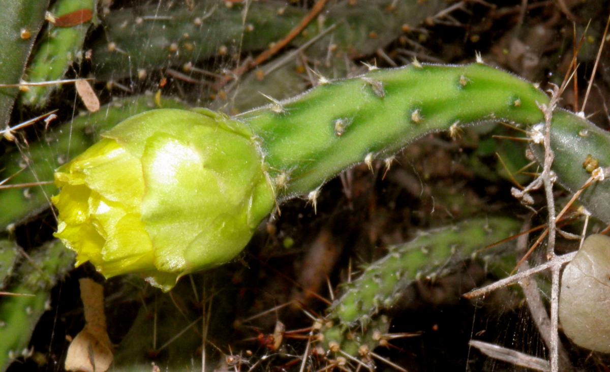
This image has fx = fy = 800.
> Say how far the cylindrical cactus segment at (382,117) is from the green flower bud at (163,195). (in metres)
0.050 m
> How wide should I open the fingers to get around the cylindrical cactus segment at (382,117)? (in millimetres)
17 mm
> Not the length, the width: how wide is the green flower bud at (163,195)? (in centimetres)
2.9 cm
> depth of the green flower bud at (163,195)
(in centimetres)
13.7 cm
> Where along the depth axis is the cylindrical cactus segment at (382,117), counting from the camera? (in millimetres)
162 mm
